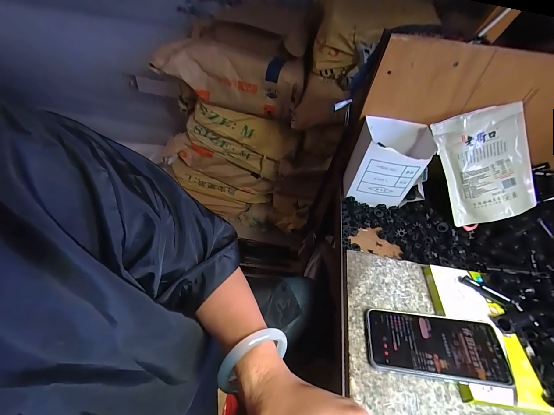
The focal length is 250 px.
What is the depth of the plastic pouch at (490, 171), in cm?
45.4
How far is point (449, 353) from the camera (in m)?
0.318
